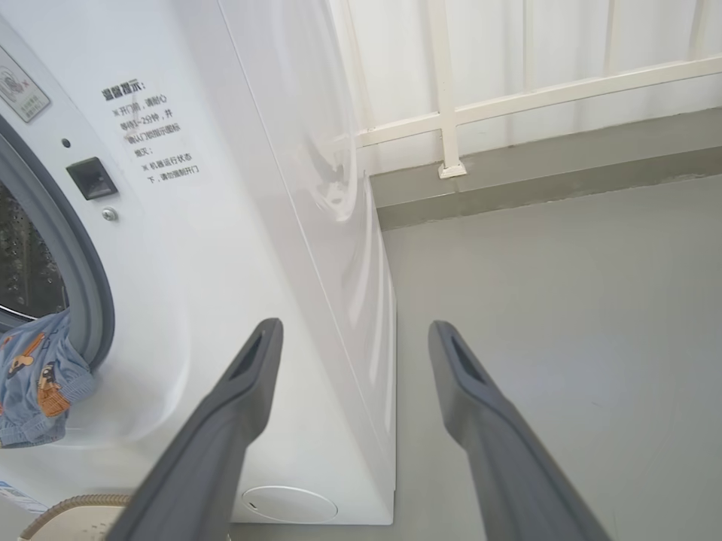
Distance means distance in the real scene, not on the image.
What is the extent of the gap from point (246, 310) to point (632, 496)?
1.345 feet

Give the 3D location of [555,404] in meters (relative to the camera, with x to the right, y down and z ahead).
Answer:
(0.233, 0.160, 0.448)

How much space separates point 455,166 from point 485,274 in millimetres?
285

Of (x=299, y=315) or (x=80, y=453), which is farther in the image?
(x=80, y=453)

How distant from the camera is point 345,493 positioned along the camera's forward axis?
33.2 centimetres

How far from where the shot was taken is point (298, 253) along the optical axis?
8.23 inches

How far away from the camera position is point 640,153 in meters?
0.717

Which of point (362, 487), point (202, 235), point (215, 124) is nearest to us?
point (215, 124)

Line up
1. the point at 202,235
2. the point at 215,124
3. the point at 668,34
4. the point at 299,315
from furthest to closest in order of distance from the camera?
the point at 668,34, the point at 299,315, the point at 202,235, the point at 215,124

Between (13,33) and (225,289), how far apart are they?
0.465ft

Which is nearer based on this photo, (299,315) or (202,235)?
(202,235)

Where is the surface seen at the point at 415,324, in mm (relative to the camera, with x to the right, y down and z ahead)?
(88, 88, 602)

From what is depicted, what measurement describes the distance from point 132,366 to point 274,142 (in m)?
0.199

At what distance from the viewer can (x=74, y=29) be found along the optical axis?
12.4 cm

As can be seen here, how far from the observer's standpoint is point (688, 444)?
377 millimetres

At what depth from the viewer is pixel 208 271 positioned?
0.611ft

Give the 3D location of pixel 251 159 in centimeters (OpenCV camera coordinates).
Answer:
(-5.0, -5.1, 16.7)

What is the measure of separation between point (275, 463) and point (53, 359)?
189 mm

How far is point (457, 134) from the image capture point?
821 mm

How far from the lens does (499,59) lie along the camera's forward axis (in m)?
0.698

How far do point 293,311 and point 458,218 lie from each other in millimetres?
664

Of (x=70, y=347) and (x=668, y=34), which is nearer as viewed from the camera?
(x=70, y=347)

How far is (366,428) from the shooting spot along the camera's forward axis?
1.028 feet
